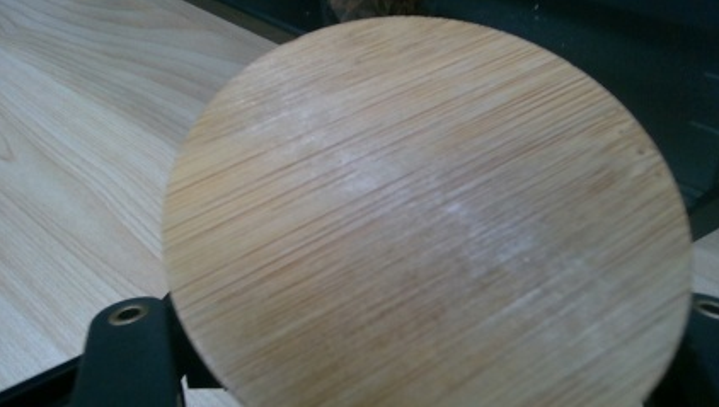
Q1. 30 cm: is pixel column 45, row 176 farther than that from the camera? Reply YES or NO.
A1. NO

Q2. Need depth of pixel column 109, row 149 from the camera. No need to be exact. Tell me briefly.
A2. Somewhere near 19 cm.

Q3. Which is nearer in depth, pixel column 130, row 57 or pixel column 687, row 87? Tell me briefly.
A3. Pixel column 687, row 87.

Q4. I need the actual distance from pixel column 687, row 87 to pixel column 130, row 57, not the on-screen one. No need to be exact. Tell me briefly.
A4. Around 31 cm, point to point.

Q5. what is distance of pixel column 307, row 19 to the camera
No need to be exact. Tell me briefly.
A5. Approximately 22 cm.

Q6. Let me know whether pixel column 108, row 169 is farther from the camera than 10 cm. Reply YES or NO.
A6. YES

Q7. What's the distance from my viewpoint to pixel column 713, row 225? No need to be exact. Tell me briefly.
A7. About 14 cm from the camera.

